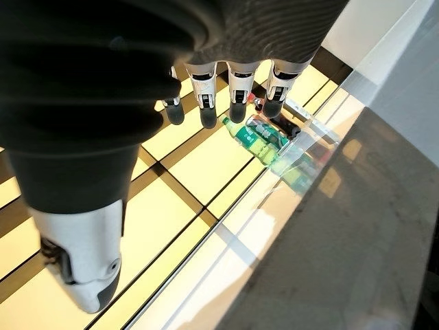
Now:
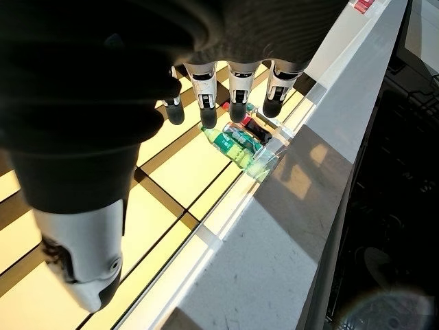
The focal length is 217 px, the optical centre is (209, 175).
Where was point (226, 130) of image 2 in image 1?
[250, 124]
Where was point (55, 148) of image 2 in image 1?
on the gripper
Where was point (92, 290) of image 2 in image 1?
on the gripper
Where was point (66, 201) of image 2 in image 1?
on the gripper
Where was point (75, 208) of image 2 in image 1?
on the gripper
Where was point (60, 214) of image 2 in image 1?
on the gripper
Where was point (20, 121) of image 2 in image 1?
on the gripper
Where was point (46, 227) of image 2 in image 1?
on the gripper
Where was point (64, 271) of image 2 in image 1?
on the gripper
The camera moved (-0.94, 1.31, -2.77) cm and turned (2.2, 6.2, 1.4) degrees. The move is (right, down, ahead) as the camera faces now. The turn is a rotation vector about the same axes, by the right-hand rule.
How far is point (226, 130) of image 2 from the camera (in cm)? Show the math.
In image 1: (250, 124)
Lens distortion: small
Corrected for the turn = (250, 124) rotated by (-2.2, -6.2, -1.4) degrees = (225, 133)
Parallax in y = 133 - 130 = 3 px, too small to triangulate
Depth by eye ≈ 75.8 cm
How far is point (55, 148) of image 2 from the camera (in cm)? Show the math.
In image 1: it moves with the camera, so can't triangulate
Depth by eye ≈ 5.4 cm
